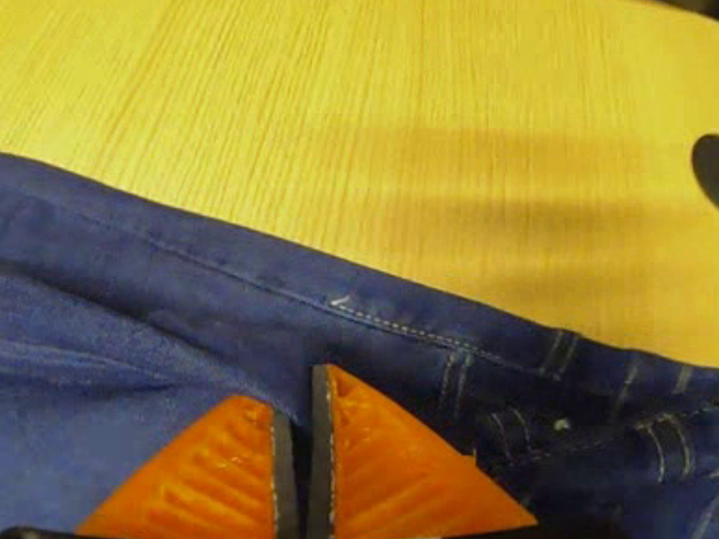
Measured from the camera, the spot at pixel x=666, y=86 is 30.6 cm away.
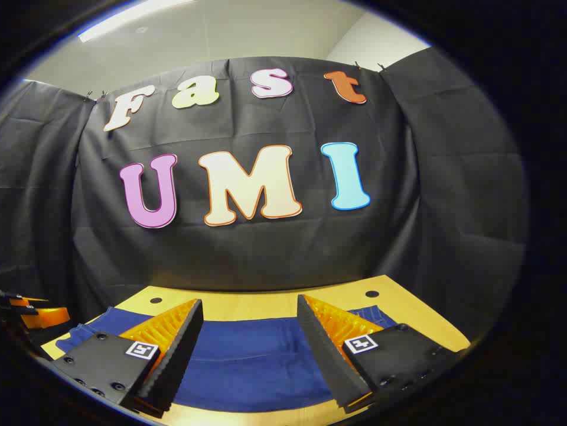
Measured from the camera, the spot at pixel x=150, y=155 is 60.1 cm away.
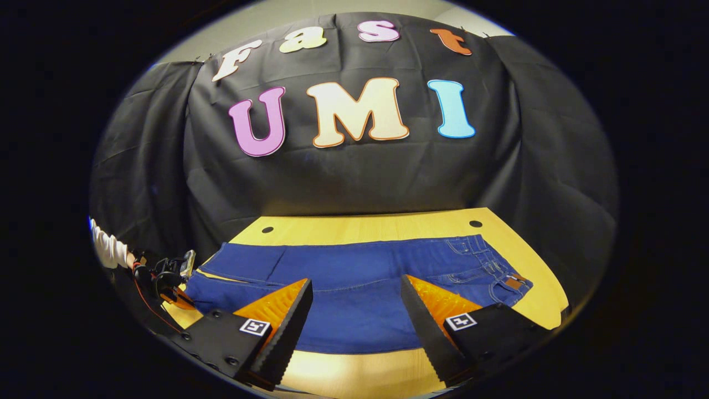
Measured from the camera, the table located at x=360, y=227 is 67.3 cm away.
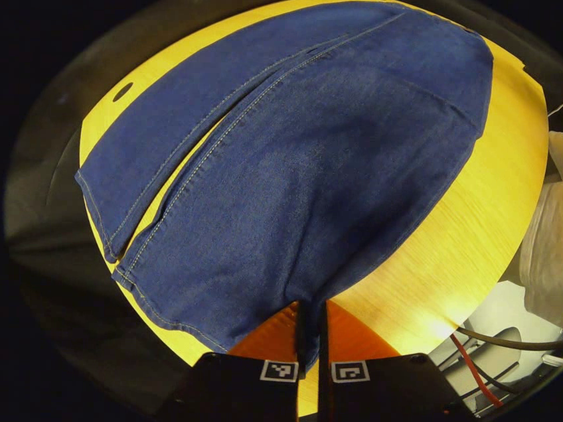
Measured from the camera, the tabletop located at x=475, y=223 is 11.9 cm away.
